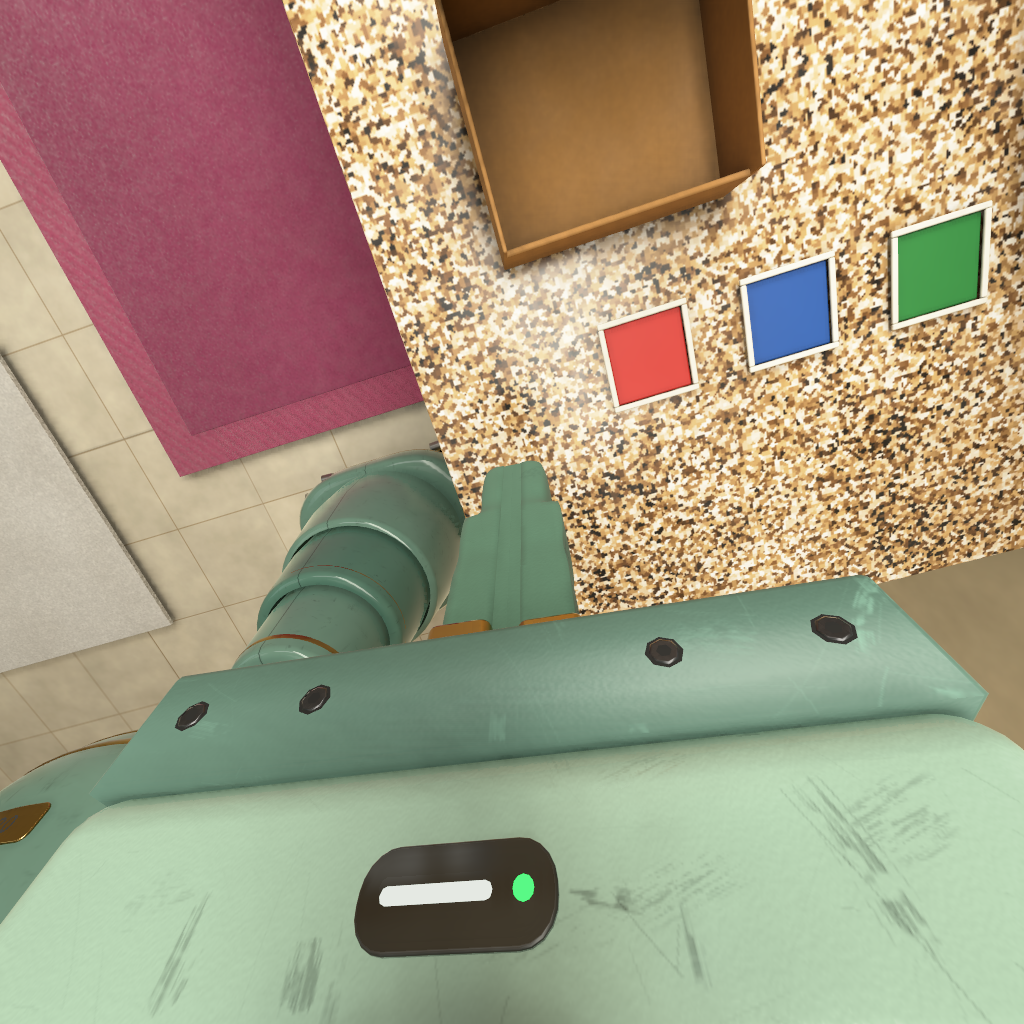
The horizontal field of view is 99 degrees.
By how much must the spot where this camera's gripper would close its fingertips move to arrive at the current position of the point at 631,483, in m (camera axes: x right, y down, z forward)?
(0.112, -0.019, 0.264)

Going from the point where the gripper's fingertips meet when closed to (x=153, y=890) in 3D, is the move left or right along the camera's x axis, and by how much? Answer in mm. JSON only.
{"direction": "left", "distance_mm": 41}

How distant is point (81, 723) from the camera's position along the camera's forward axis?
5.394ft

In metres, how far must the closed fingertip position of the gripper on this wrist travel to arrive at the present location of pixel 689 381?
0.297

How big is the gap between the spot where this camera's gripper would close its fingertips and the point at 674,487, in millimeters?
307

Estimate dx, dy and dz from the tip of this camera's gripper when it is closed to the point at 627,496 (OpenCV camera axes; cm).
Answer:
(10.9, -0.7, 26.8)

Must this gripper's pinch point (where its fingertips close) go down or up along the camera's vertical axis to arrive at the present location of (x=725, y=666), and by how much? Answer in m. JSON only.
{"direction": "down", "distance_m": 0.027}

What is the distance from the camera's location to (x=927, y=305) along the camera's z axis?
36.4cm

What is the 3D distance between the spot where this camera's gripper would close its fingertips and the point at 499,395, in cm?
25.5

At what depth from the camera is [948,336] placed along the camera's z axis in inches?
14.75

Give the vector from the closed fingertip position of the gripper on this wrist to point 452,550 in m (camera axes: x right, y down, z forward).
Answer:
(-0.137, 0.095, 0.826)

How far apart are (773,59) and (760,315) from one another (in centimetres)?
17.0

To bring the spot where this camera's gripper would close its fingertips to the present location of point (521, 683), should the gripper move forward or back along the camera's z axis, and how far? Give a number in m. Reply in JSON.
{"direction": "back", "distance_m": 0.094}

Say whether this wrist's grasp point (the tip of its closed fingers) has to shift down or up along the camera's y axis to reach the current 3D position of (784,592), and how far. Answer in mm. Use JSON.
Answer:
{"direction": "down", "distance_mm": 19}

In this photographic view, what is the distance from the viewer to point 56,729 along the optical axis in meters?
1.653

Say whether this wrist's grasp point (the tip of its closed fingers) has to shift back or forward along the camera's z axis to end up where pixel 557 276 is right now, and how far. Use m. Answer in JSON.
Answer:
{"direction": "forward", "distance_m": 0.205}

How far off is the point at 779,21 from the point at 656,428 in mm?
290

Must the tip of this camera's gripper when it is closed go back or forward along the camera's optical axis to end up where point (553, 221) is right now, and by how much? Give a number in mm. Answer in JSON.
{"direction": "forward", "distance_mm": 190}

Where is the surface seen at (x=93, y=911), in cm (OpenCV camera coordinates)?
(-4.4, 4.2, 4.6)

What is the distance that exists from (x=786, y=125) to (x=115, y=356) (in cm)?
156.4
